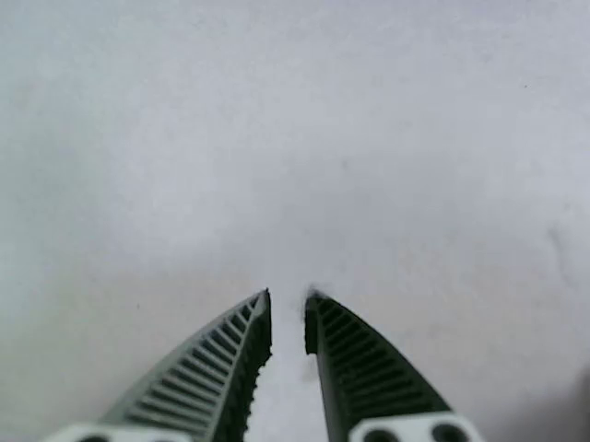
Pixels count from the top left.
camera range to the spot at pixel 122,211 = 172 millimeters
the spot at pixel 85,52 vs the spot at pixel 167,417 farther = the spot at pixel 85,52
range to the spot at pixel 567,256 = 175 millimeters
